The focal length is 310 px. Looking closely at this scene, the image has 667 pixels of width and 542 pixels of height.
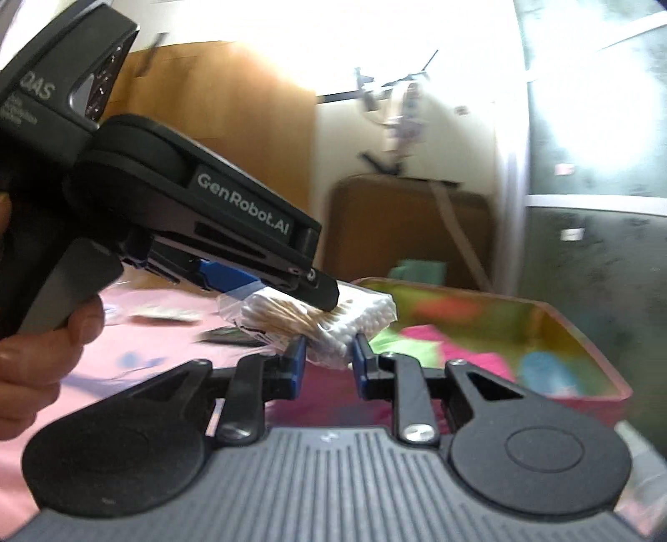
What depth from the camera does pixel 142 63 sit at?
498 mm

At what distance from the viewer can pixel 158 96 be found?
0.517 m

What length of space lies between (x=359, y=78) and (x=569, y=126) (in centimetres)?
41.9

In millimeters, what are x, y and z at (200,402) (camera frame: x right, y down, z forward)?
(-32, 35, 70)

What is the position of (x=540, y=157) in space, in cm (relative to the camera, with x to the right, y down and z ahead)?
(41.7, -21.4, 47.1)

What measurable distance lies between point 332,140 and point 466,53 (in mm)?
417

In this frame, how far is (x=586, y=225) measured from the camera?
14.40 inches

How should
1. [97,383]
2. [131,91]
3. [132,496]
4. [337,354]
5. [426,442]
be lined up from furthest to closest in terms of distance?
1. [131,91]
2. [97,383]
3. [337,354]
4. [426,442]
5. [132,496]

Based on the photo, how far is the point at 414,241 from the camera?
23.03 inches

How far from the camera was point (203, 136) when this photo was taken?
0.539 meters

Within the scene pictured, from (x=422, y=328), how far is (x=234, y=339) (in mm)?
259

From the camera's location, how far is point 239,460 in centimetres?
4.8

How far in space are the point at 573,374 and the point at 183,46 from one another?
87.1 centimetres

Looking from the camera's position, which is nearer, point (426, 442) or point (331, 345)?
point (426, 442)

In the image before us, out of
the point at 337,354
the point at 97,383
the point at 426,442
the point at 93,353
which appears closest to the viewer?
the point at 426,442

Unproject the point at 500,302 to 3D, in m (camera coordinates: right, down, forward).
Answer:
(0.271, 0.055, 0.430)

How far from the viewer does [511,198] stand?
0.564 metres

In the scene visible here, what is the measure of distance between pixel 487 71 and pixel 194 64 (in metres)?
0.674

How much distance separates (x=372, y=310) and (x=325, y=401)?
101 mm

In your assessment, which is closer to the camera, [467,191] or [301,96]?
[301,96]

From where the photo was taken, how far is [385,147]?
56.1 cm

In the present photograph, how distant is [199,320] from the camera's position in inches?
17.06

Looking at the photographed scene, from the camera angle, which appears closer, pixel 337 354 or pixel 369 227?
pixel 337 354
